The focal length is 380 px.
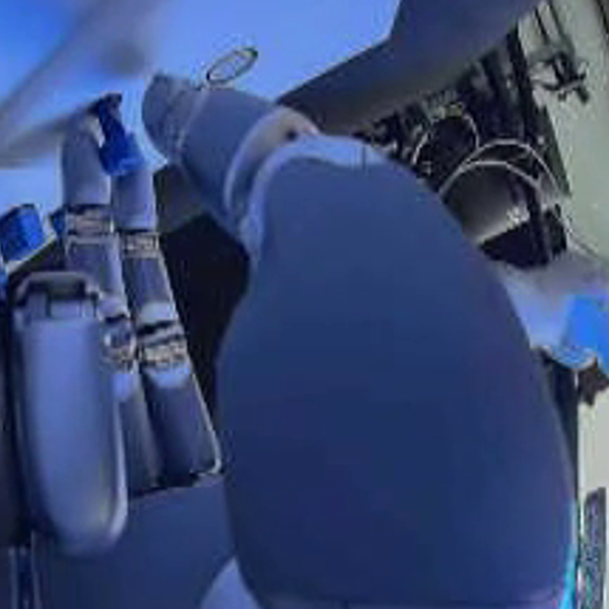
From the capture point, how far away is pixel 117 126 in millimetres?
106

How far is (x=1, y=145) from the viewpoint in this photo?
8.9 cm

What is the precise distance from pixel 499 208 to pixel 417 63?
40.91 inches

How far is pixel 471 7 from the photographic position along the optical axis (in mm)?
229

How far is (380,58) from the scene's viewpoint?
0.25 metres

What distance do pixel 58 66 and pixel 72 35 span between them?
0.44 inches

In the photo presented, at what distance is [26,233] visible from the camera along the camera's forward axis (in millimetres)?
138

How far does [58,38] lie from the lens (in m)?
0.07

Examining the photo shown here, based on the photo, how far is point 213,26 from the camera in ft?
0.35

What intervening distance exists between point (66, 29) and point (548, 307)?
0.53m

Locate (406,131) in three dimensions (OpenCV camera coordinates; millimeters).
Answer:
(394, -502, 1352)

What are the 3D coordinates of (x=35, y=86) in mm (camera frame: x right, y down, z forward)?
(-73, -48, 80)

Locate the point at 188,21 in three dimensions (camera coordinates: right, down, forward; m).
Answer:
(-0.032, -0.066, 0.095)

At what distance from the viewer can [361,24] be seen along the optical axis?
0.17 m

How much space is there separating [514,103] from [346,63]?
1.464ft

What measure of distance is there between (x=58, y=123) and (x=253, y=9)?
0.241 ft

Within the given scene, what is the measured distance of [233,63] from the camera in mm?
135
